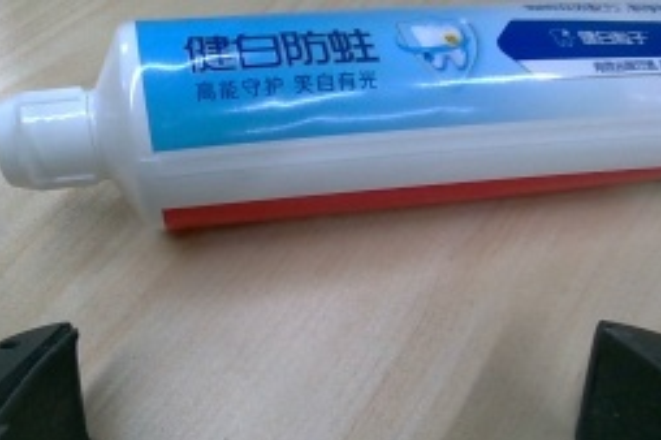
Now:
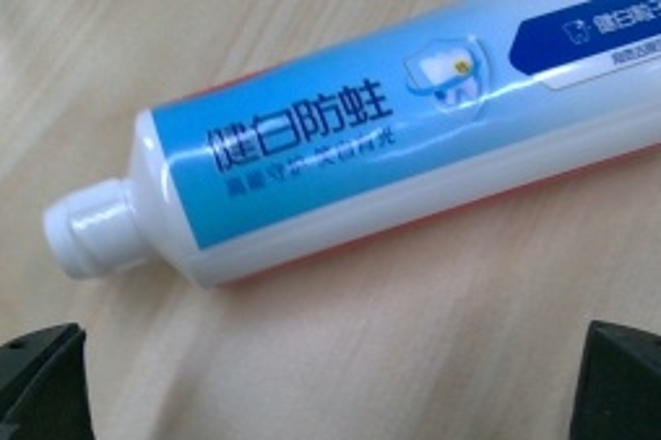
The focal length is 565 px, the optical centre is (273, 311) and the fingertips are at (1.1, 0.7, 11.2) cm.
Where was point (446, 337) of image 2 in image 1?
[403, 329]
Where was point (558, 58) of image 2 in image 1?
[544, 53]
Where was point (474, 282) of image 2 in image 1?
[440, 281]
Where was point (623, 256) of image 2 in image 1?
[592, 280]
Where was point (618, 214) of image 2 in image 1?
[588, 242]
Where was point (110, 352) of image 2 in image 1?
[28, 289]
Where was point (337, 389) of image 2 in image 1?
[276, 365]
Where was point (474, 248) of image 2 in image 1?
[443, 249]
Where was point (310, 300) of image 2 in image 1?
[265, 273]
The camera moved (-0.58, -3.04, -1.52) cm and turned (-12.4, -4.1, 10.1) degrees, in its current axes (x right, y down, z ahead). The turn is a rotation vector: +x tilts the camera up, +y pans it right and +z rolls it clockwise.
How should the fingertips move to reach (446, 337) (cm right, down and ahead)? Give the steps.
In image 1: (403, 329)
Lens distortion: small
Without the rotation = (403, 329) rotated by (12.4, 4.1, -10.1) degrees = (440, 177)
Parallax in y = 177 - 337 = -160 px
Pixels from centre = 177 - 311 = -134 px
Depth = (focal length * move down - pixels from centre * move ahead) / parallax = (565 * (-3.04) - (-134) * (-1.52)) / (-160) = (-1717.6 - 203.68) / (-160) = -1921.28 / (-160) = 12.0 cm
Right of the camera = (x - centre x) * depth / focal length = (446 - 273) * 12.0 / 565 = 3.7 cm
Down from the camera = (y - centre y) * depth / focal length = (337 - 311) * 12.0 / 565 = 0.6 cm
From the fingertips = (right, down, depth) - fingertips = (3.7, 0.6, 12.0) - (1.1, 0.7, 11.2) = (2.6, -0.1, 0.8) cm
If I closed now, would that point be between the fingertips? maybe
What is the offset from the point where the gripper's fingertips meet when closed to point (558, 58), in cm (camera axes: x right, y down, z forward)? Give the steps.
In image 1: (544, 53)
Lens distortion: small
Without the rotation = (544, 53) rotated by (12.4, 4.1, -10.1) degrees = (570, -188)
Parallax in y = -188 - 58 = -246 px
Pixels from centre = -188 - 311 = -499 px
Depth = (focal length * move down - pixels from centre * move ahead) / parallax = (565 * (-3.04) - (-499) * (-1.52)) / (-246) = (-1717.6 - 758.48) / (-246) = -2476.08 / (-246) = 10.1 cm
Right of the camera = (x - centre x) * depth / focal length = (558 - 273) * 10.1 / 565 = 5.1 cm
Down from the camera = (y - centre y) * depth / focal length = (58 - 311) * 10.1 / 565 = -4.5 cm
From the fingertips = (right, down, depth) - fingertips = (5.1, -4.5, 10.1) - (1.1, 0.7, 11.2) = (4.0, -5.2, -1.1) cm
If I closed now, would that point be between the fingertips? no
